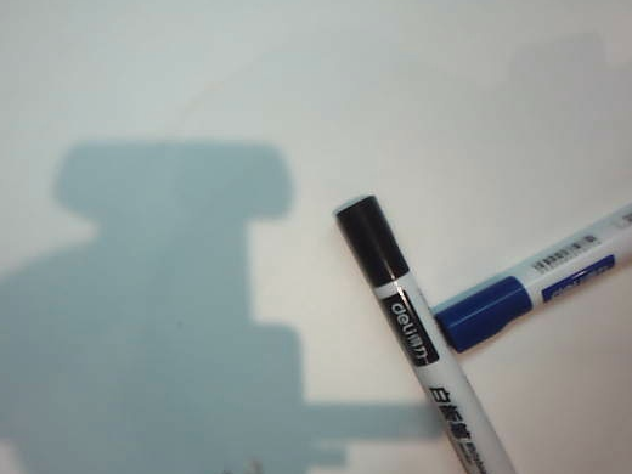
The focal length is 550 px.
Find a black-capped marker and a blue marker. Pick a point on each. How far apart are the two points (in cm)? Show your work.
Black-capped marker: at (364, 226), depth ≈ 19.5 cm
Blue marker: at (478, 312), depth ≈ 19.5 cm
Difference across the image ≈ 5.1 cm
Depth difference = 19.5 − 19.5 = 0.0 cm
Total distance = √(difference across the image² + depth difference²) = √(5.1² + 0.0²) = 5.1 cm
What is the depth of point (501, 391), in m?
0.21
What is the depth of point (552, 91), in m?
0.21
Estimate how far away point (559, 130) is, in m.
0.21
